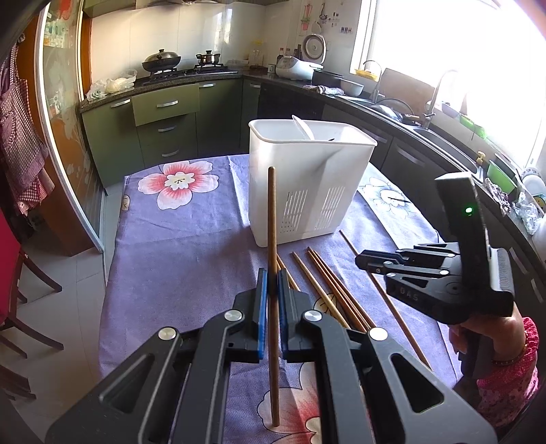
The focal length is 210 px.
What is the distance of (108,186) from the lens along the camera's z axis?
1332 mm

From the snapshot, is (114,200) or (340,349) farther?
(114,200)

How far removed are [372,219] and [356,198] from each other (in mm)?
59

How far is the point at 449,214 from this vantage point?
0.103 m

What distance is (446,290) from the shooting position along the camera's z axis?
10.5cm

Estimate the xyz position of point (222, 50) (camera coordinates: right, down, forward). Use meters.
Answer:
(-0.489, -1.724, 1.525)

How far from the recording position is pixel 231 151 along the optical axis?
1.830 meters

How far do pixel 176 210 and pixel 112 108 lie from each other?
53.13 inches

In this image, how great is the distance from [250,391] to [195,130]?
1.709m

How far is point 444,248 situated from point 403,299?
102 mm

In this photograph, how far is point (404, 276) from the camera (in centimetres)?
14.8

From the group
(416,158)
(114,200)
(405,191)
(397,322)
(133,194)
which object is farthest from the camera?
(114,200)

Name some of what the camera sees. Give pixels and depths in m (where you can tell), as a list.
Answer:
- purple floral tablecloth [177, 245]: 0.275 m
- loose chopsticks [321, 274]: 0.266 m
- dark brown chopstick [272, 211]: 0.144 m
- sink counter [426, 137]
- white spoon [303, 128]: 0.214 m
- pink sleeve [511, 388]

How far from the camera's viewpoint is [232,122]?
63.65 inches

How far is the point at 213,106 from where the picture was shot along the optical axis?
4.627 ft

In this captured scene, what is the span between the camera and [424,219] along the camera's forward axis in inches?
15.00

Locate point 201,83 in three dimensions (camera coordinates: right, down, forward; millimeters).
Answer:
(-514, -1025, 1226)

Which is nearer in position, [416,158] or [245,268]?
[245,268]
